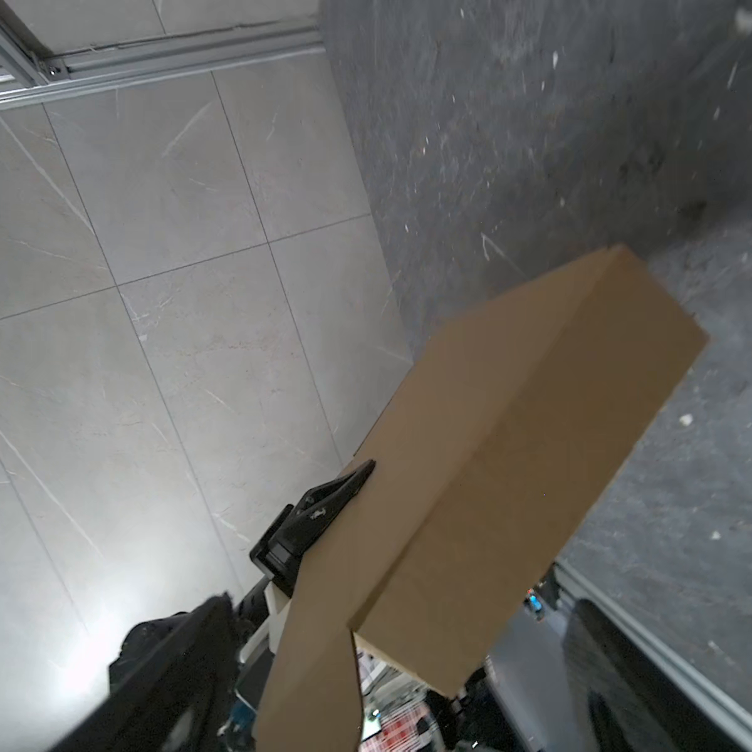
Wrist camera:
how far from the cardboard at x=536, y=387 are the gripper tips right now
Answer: around 8.8 cm
